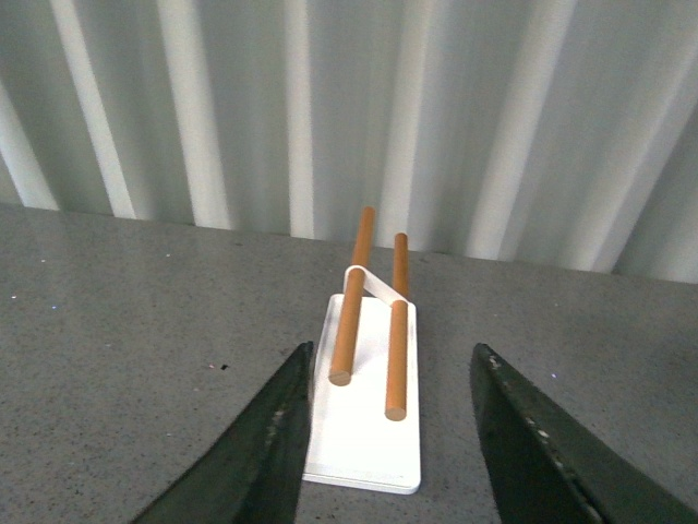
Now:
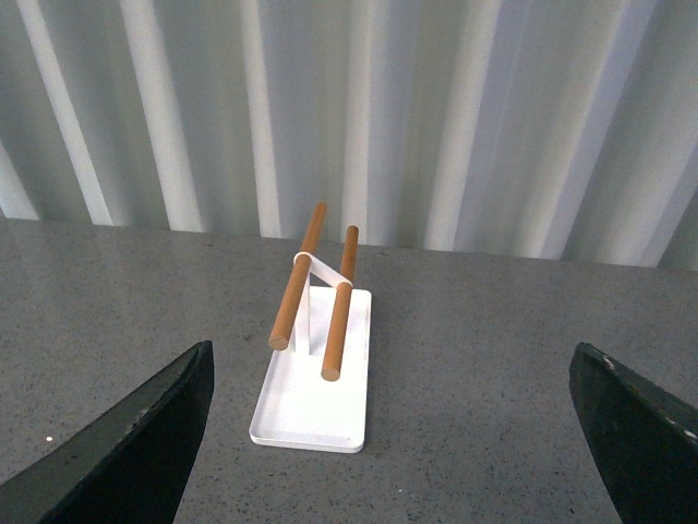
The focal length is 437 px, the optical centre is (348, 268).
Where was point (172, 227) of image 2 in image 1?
[198, 223]
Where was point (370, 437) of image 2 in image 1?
[425, 475]
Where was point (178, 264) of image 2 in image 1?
[205, 265]
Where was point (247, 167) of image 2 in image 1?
[281, 163]
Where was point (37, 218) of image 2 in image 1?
[56, 209]
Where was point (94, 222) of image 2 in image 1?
[116, 214]
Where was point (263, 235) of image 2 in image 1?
[294, 235]
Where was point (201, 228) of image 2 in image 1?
[228, 225]
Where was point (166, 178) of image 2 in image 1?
[194, 172]
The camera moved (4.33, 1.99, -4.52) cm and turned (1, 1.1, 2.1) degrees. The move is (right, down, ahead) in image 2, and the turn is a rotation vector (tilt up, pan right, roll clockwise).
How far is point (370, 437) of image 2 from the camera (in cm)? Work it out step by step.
In image 1: (425, 475)
Lens distortion: small
Corrected for the turn = (425, 475) rotated by (-1, -1.1, -2.1) degrees = (425, 481)
Disparity in x = 425 - 370 = 55 px
Pixels from centre = 425 - 348 = 77 px
Depth = (focal length * move right - pixels from centre * move ahead) / disparity = (437 * 4.33 - 77 * (-4.52)) / 55 = (1892.21 - (-348.04)) / 55 = 2240.25 / 55 = 40.7 cm
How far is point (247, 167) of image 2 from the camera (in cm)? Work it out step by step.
In image 1: (281, 163)
Lens distortion: small
Corrected for the turn = (281, 163) rotated by (-1, -1.1, -2.1) degrees = (269, 173)
Disparity in x = 269 - 247 = 22 px
Pixels from centre = 269 - 348 = -79 px
Depth = (focal length * move right - pixels from centre * move ahead) / disparity = (437 * 4.33 - (-79) * (-4.52)) / 22 = (1892.21 - 357.08) / 22 = 1535.13 / 22 = 69.8 cm
